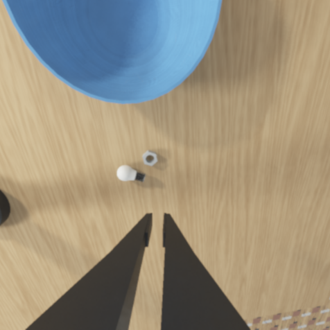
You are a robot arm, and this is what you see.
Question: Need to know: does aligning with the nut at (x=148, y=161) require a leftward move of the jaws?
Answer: yep

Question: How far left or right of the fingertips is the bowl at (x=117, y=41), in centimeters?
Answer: Best guess: 5.1 centimeters left.

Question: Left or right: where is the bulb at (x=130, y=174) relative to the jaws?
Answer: Going by the photo, left.

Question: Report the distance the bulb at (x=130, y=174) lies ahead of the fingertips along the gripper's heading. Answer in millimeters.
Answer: 95 millimeters in the pointing direction.

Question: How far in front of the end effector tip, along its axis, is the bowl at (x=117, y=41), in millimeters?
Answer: That'd be 76 millimeters.

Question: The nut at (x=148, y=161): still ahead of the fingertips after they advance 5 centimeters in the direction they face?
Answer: yep

